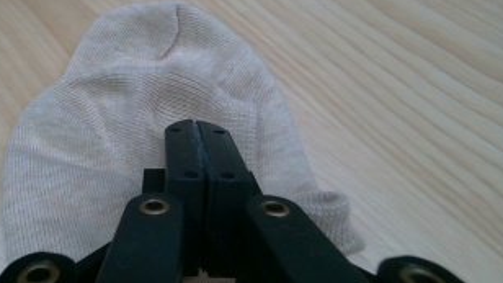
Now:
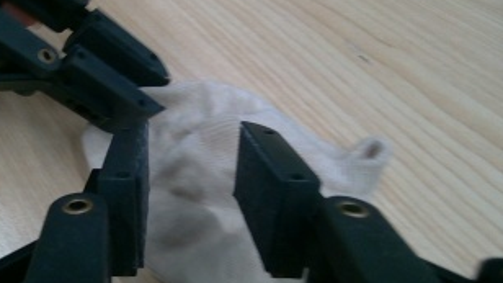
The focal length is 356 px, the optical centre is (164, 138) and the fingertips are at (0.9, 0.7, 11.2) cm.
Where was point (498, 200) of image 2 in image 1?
[439, 99]
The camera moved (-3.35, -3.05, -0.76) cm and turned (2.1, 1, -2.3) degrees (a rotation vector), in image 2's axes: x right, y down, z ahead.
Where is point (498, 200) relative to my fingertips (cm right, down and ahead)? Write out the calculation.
Match in image 1: (439, 99)
Lens distortion: small
Without the rotation = (439, 99) rotated by (-2.1, -1, 2.3) degrees = (430, 123)
Parallax in y = 123 - 200 = -77 px
Pixels from centre = 123 - 138 = -15 px
Depth = (focal length * move down - pixels from centre * move ahead) / parallax = (356 * (-3.05) - (-15) * (-0.76)) / (-77) = (-1085.8 - 11.4) / (-77) = -1097.2 / (-77) = 14.2 cm
Right of the camera: about 13.5 cm
Down from the camera: about 2.5 cm
From the fingertips = (right, down, depth) - fingertips = (13.5, 2.5, 14.2) - (0.9, 0.7, 11.2) = (12.6, 1.8, 3.0) cm
Between the fingers? no
